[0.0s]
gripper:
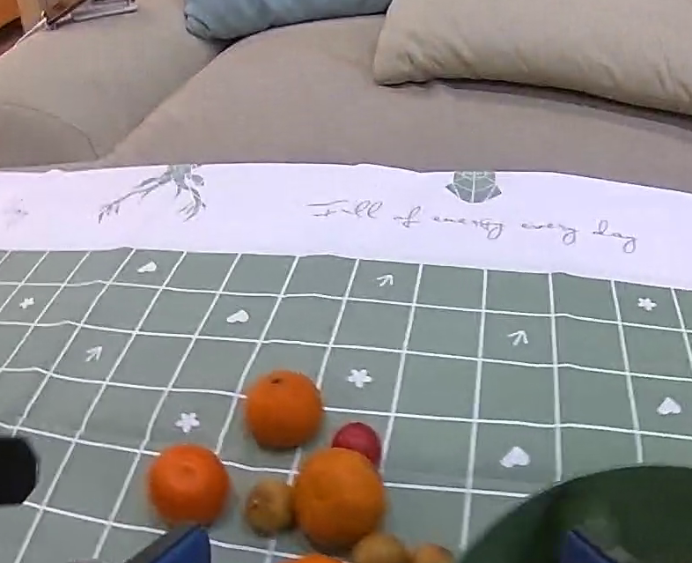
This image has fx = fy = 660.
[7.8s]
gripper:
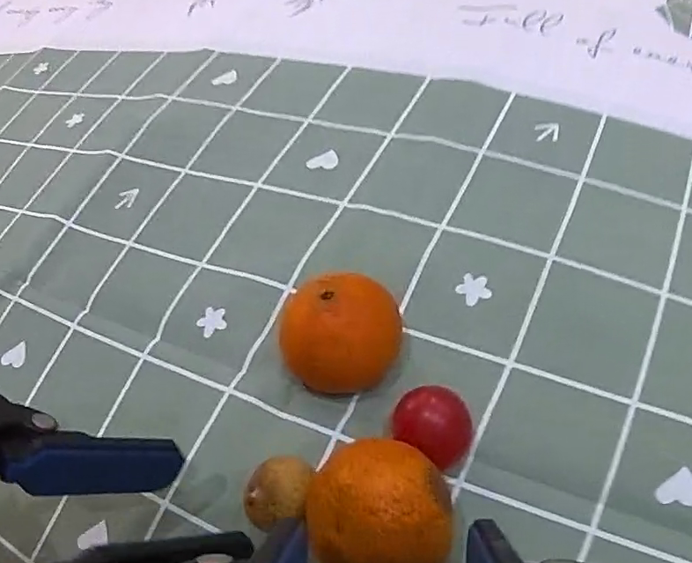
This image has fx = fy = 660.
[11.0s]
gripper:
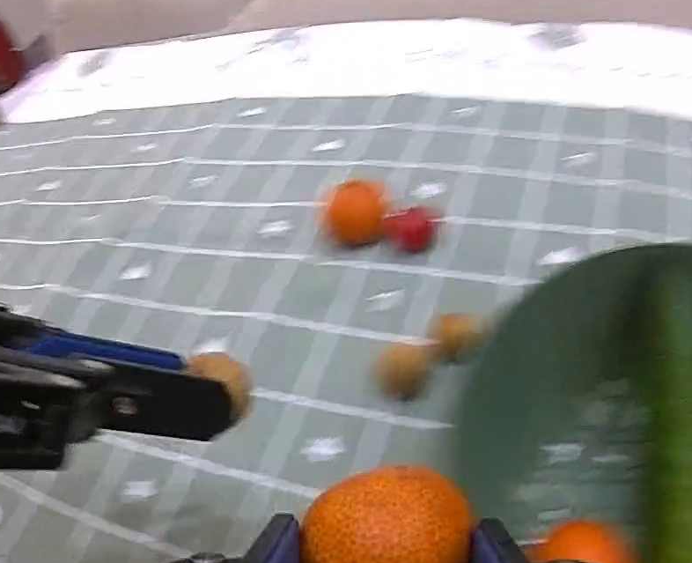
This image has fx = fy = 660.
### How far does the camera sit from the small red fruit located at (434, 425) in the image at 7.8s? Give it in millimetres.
201mm

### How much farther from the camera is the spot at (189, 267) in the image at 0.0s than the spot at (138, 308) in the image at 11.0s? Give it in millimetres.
74mm

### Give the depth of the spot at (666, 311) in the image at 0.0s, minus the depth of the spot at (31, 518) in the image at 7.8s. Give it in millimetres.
192mm

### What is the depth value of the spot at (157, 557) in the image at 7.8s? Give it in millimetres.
149mm

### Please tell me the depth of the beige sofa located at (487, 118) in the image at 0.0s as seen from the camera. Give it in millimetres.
675mm

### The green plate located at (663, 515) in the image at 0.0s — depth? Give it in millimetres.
230mm

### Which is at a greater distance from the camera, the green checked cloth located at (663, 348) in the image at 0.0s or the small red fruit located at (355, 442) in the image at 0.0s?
the green checked cloth

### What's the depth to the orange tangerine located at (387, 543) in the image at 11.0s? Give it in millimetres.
130mm

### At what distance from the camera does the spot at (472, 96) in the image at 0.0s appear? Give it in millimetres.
712mm

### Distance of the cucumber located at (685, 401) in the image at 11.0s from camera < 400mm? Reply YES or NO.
YES

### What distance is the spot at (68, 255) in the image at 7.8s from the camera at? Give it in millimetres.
321mm

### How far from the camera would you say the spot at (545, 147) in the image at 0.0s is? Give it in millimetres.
629mm

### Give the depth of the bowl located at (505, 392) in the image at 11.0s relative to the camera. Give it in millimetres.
266mm

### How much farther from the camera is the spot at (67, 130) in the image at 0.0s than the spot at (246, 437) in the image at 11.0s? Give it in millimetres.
404mm

